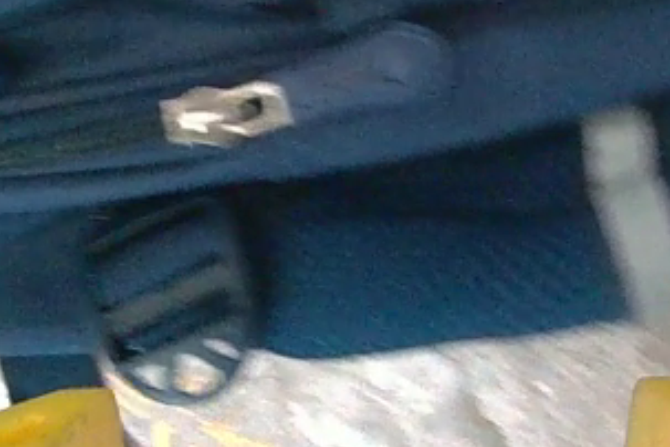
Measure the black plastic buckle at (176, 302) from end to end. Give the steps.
Real span ~ 3.6 cm
Endpoints: (161, 210), (193, 402)
Span in pixels = sqrt((193 - 161)**2 + (402 - 210)**2) = 195 px
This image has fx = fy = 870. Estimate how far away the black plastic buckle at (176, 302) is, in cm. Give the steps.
Depth = focal length * real span / span in pixels = 870 * 3.6 / 195 = 16.1 cm
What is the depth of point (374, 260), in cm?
15.8
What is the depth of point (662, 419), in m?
0.083
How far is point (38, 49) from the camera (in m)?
0.153
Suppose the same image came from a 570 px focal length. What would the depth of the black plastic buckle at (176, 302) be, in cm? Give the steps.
Depth = focal length * real span / span in pixels = 570 * 3.6 / 195 = 10.5 cm
